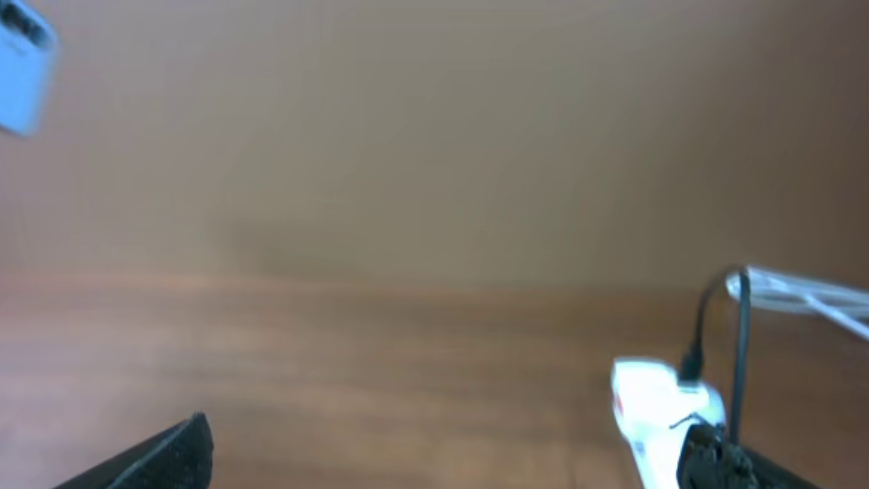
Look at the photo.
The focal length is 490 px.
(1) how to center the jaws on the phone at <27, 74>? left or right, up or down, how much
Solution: left 270 mm, up 56 mm
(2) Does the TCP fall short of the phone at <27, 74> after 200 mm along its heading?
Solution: yes
